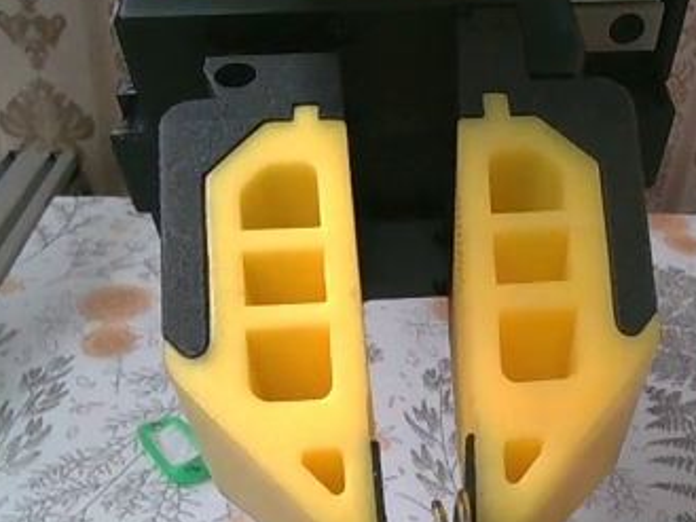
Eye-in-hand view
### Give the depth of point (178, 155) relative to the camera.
About 0.121 m.

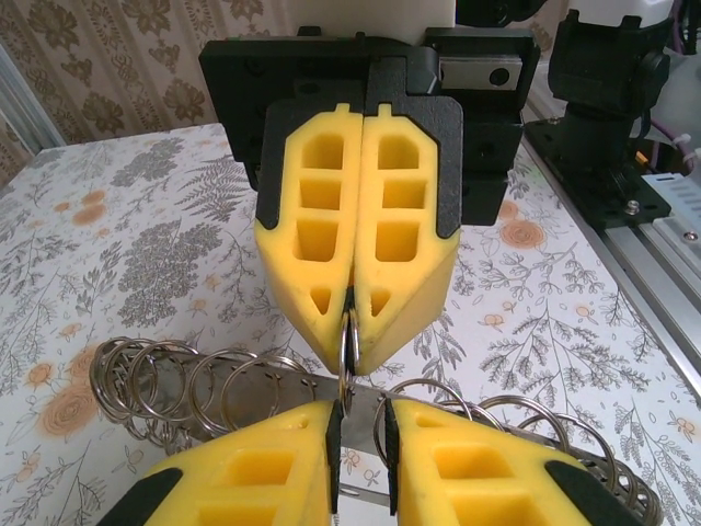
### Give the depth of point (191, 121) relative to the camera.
About 0.722 m.

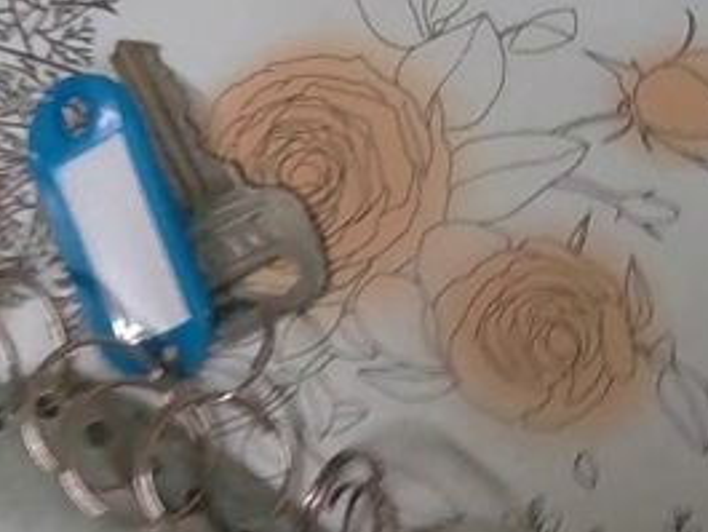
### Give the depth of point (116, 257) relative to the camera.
About 0.156 m.

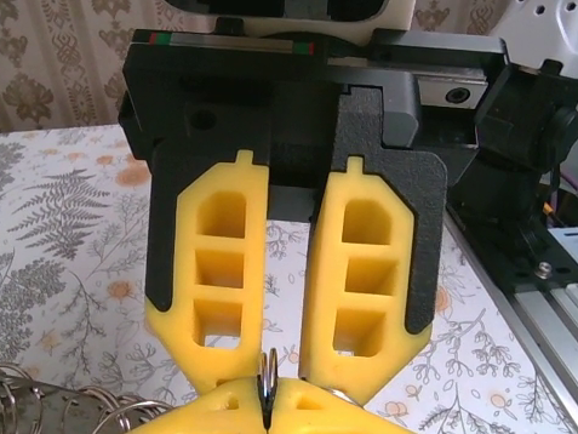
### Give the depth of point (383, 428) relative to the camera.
About 0.071 m.

